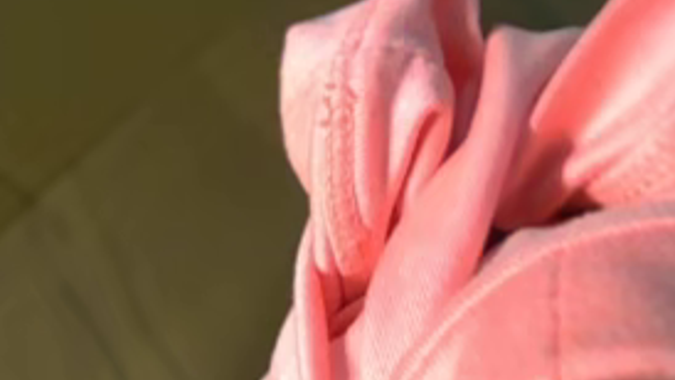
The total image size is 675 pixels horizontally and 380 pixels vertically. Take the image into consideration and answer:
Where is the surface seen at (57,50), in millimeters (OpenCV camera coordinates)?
(-299, -149, 892)

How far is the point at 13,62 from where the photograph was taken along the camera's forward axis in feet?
2.88

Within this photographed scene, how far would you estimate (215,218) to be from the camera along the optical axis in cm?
75.0

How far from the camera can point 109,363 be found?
27.84 inches

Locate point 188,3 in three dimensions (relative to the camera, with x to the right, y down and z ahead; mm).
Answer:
(-166, -210, 931)

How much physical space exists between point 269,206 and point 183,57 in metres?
0.31

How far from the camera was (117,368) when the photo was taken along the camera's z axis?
2.298ft

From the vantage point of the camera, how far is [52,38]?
0.88 metres

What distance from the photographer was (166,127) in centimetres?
89.5

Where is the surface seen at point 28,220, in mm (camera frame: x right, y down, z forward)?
(-349, 36, 935)

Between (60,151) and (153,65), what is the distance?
0.14 meters

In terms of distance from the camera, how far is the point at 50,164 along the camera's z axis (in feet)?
3.09

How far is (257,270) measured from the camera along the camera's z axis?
67.7 centimetres

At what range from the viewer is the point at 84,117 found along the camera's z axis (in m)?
0.94
